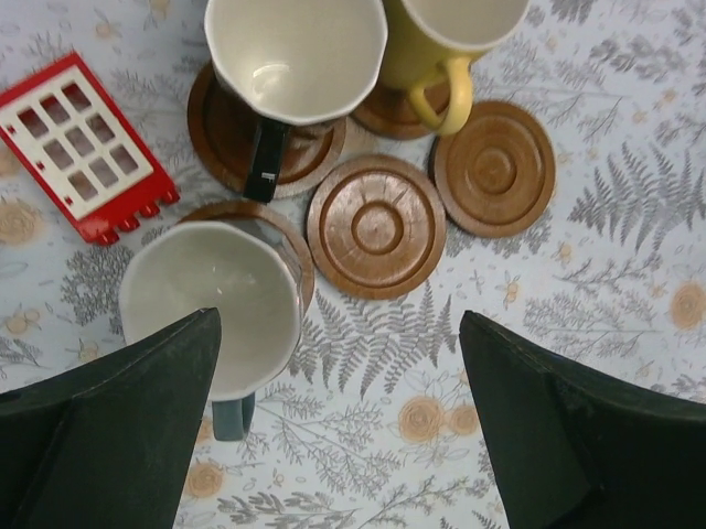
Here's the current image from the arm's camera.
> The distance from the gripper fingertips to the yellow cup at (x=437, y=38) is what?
16.0 cm.
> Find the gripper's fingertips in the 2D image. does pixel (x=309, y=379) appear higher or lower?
Lower.
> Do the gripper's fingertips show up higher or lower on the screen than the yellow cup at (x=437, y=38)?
Lower.
